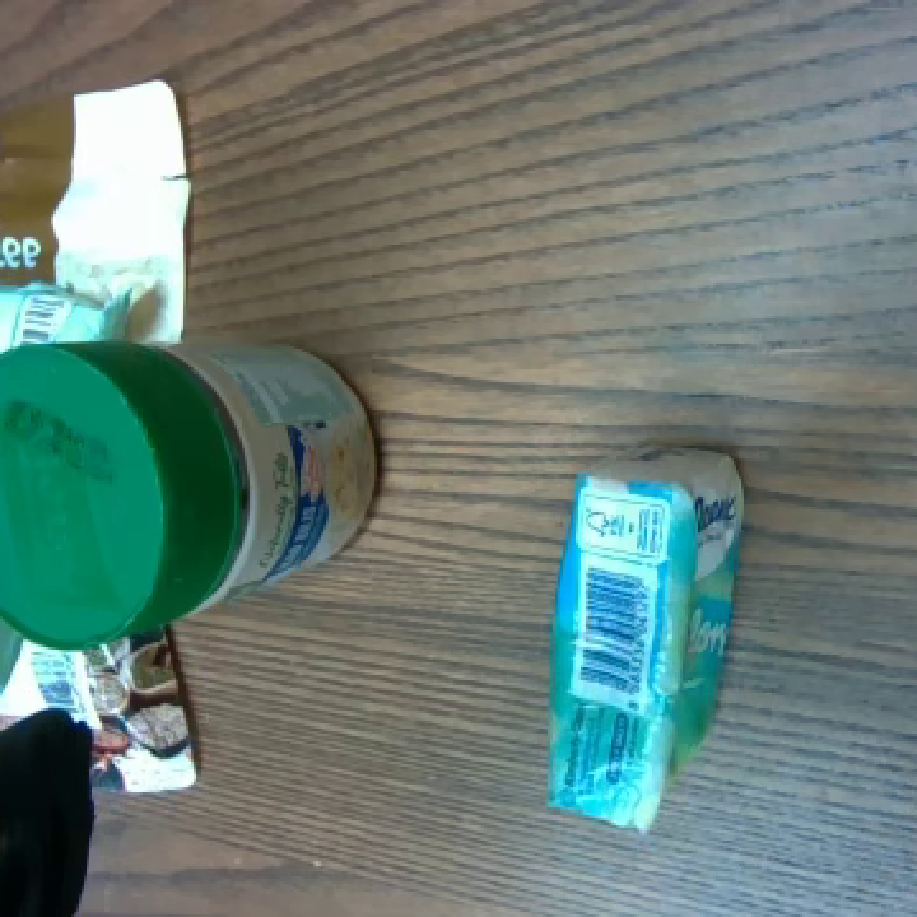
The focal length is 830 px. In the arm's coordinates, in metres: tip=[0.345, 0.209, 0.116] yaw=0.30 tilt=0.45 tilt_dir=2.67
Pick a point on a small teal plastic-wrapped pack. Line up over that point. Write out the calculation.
Small teal plastic-wrapped pack: pixel (643, 640)
Spot straight below the gripper: (649, 592)
Gap right in the image ≈ -0.001 m
Gap up in the image ≈ -0.011 m
Image right, in the arm's axes = (cos(yaw), sin(yaw)) = (cos(0.30), sin(0.30)) = (0.955, 0.296)
Image up, in the arm's axes = (-sin(yaw), cos(yaw)) = (-0.296, 0.955)
Move = gap right × image right + gap up × image up = -0.001 × (0.955, 0.296) + (-0.011) × (-0.296, 0.955) = (0.002, -0.011) m
New position = tip + move = (0.345, 0.209) + (0.002, -0.011) = (0.347, 0.198) m
Length of the move = √(0.002² + (-0.011)²) = 0.011 m
Lined up already (within 0.02 m)? 0.011 < 0.02, so yes
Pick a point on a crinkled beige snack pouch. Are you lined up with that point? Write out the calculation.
Crinkled beige snack pouch: pixel (3, 233)
Spot straight below the gripper: (649, 592)
Gap right in the image ≈ -0.219 m
Gap up in the image ≈ 0.083 m
Image right, in the arm's axes = (cos(yaw), sin(yaw)) = (cos(0.30), sin(0.30)) = (0.955, 0.296)
Image up, in the arm's axes = (-sin(yaw), cos(yaw)) = (-0.296, 0.955)
Move = gap right × image right + gap up × image up = -0.219 × (0.955, 0.296) + 0.083 × (-0.296, 0.955) = (-0.234, 0.014) m
New position = tip + move = (0.345, 0.209) + (-0.234, 0.014) = (0.111, 0.223) m
Length of the move = √((-0.234)² + 0.014²) = 0.234 m
Lined up (within 0.02 m)? 0.234 ≥ 0.02, so no
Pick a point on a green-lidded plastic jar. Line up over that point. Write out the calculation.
Green-lidded plastic jar: pixel (105, 497)
Spot straight below the gripper: (649, 592)
Gap right in the image ≈ -0.107 m
Gap up in the image ≈ 0.016 m
Image right, in the arm's axes = (cos(yaw), sin(yaw)) = (cos(0.30), sin(0.30)) = (0.955, 0.296)
Image up, in the arm's axes = (-sin(yaw), cos(yaw)) = (-0.296, 0.955)
Move = gap right × image right + gap up × image up = -0.107 × (0.955, 0.296) + 0.016 × (-0.296, 0.955) = (-0.107, -0.016) m
New position = tip + move = (0.345, 0.209) + (-0.107, -0.016) = (0.238, 0.193) m
Length of the move = √((-0.107)² + (-0.016)²) = 0.108 m
Lined up already (within 0.02 m)? 0.108 ≥ 0.02, so no
